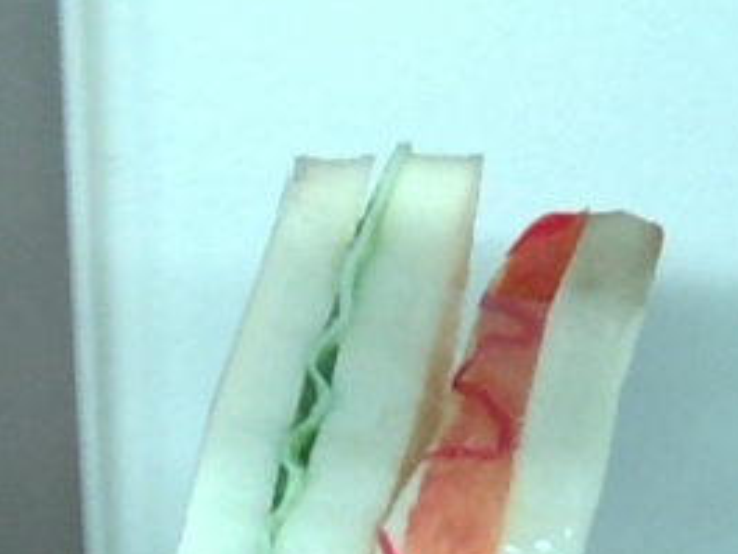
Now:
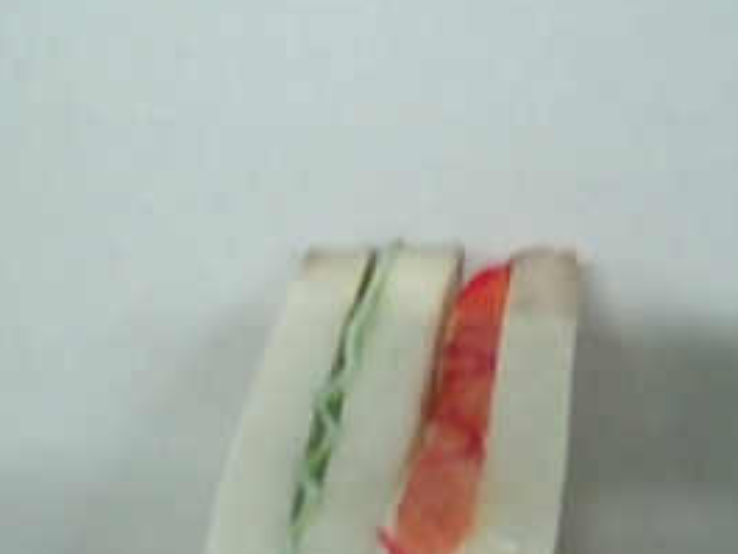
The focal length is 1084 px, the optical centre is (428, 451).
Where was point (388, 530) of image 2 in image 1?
moved
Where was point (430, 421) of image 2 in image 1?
moved
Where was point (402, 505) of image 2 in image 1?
moved
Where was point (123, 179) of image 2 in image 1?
[471, 142]
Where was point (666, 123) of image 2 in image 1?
out of view
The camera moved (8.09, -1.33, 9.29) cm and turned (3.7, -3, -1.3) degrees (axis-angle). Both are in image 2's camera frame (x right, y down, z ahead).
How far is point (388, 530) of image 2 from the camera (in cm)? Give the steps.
Same point in image 1: it moved, so can't triangulate
Depth ≈ 15.0 cm
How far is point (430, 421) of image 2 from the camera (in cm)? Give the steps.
Same point in image 1: it moved, so can't triangulate
Depth ≈ 16.2 cm
